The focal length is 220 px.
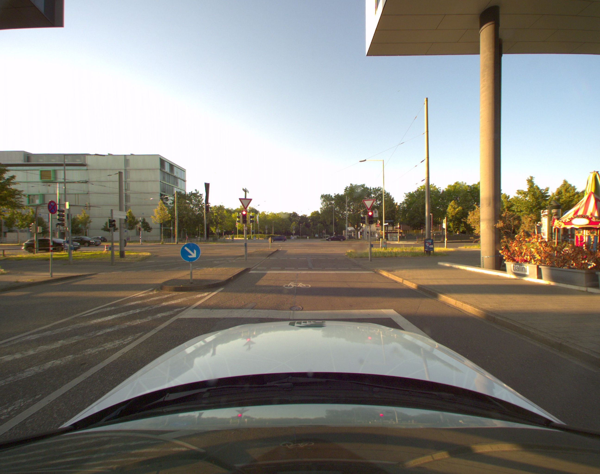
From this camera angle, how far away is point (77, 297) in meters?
6.16

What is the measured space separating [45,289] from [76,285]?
732mm

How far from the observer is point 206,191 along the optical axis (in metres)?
71.0

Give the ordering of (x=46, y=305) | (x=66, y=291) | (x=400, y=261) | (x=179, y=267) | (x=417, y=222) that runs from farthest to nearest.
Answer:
(x=417, y=222) → (x=400, y=261) → (x=179, y=267) → (x=66, y=291) → (x=46, y=305)

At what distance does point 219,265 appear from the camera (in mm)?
12501

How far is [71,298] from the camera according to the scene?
6060mm

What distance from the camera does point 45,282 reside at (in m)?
8.76

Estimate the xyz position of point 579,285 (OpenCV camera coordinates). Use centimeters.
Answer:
(696, 125, 568)

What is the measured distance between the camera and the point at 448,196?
63512mm

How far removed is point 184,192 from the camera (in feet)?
234

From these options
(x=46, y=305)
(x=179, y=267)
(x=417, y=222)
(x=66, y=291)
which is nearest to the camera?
(x=46, y=305)

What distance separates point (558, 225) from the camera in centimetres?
765

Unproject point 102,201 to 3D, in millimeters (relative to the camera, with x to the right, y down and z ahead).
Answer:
(-61799, -10224, 68663)

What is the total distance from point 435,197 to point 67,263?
7269 centimetres

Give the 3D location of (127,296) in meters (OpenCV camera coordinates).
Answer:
(-4.73, 1.60, 6.00)

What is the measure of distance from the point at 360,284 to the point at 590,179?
36.6 ft

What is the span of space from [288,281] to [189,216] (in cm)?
6259

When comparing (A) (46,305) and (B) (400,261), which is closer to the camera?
(A) (46,305)

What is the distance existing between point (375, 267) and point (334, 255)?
6548mm

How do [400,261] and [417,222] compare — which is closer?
[400,261]

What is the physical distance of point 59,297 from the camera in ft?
20.9

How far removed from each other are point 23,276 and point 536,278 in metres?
19.5

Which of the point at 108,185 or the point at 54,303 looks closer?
the point at 54,303
